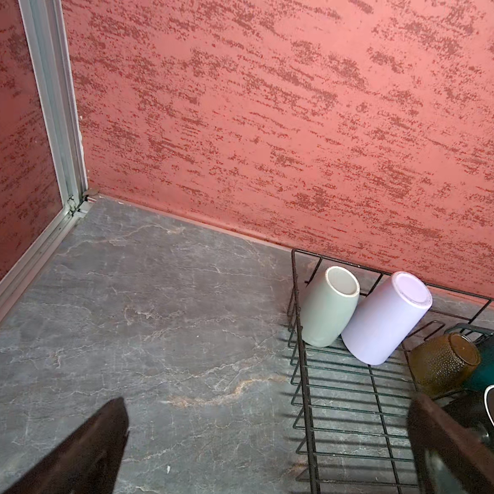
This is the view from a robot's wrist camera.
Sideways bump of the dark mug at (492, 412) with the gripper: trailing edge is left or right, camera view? Left.
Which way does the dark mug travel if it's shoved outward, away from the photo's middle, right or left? Right.
